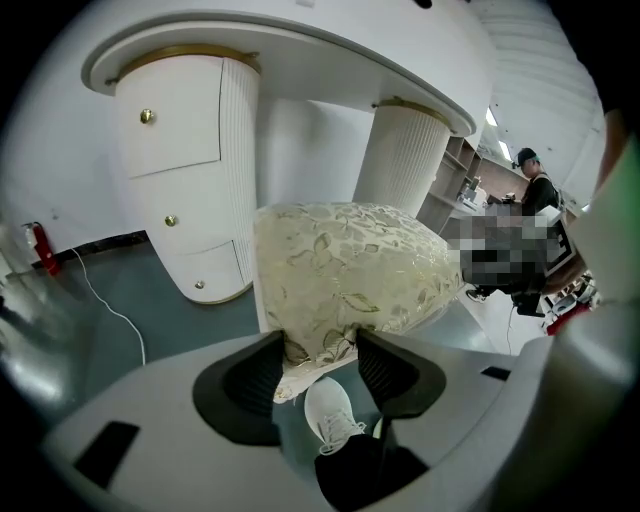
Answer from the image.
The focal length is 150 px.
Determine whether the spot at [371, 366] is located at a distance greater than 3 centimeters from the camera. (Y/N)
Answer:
Y
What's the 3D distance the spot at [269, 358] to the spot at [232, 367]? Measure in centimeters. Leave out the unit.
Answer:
3.1
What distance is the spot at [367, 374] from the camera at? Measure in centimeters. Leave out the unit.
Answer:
7.8
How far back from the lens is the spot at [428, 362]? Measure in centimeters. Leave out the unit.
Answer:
5.2
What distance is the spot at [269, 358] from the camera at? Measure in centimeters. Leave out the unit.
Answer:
7.9
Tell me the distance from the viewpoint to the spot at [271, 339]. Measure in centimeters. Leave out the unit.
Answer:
8.4
